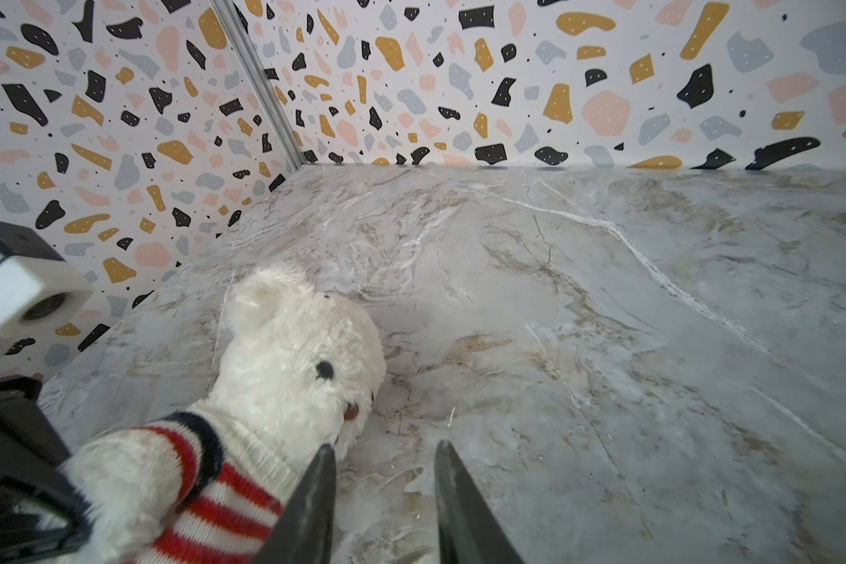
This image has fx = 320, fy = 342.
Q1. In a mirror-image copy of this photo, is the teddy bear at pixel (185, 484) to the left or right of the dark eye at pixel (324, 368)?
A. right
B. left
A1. A

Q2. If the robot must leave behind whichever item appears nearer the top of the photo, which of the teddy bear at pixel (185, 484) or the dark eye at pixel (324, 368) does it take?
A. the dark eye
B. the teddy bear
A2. B

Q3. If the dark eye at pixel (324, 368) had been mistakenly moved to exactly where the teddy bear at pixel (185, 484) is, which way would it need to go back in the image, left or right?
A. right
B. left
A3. A

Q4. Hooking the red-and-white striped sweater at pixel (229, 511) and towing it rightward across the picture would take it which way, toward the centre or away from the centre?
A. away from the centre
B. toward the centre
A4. B

